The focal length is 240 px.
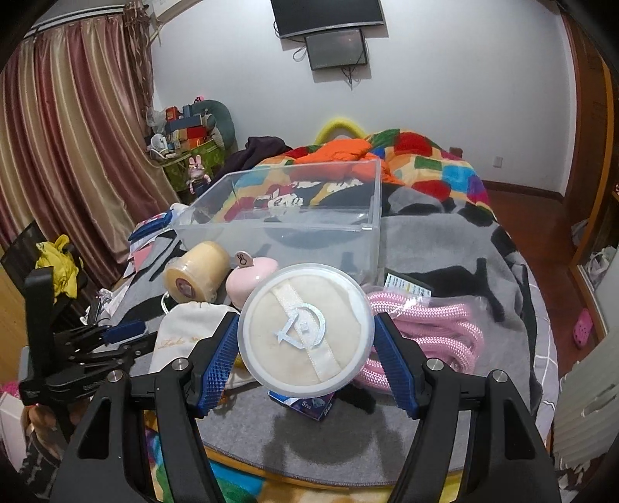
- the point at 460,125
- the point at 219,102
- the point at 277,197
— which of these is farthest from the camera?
the point at 219,102

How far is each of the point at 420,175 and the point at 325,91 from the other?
1.254 meters

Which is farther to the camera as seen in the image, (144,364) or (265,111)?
(265,111)

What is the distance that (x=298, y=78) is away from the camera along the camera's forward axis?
1399 millimetres

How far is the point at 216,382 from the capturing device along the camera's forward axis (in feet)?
0.241

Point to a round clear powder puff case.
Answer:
[308, 329]

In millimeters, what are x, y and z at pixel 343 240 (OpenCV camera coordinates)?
(35, -15, 212)

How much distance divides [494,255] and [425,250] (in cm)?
9.3

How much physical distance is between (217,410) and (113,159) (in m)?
1.968

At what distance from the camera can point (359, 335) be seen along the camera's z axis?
3.80 inches

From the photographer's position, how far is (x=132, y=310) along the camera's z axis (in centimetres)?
27.5

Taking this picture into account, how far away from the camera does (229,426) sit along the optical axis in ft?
0.501

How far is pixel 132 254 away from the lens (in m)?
0.742

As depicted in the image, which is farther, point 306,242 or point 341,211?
point 341,211

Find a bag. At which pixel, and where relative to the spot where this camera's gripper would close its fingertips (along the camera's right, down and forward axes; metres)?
(425, 329), offset (0.089, 0.018, 0.027)

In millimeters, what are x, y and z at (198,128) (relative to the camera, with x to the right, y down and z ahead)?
(-832, -1002, 1542)

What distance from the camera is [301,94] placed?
148.4 cm

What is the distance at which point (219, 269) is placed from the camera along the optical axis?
0.835 ft

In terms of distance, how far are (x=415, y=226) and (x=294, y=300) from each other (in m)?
0.236
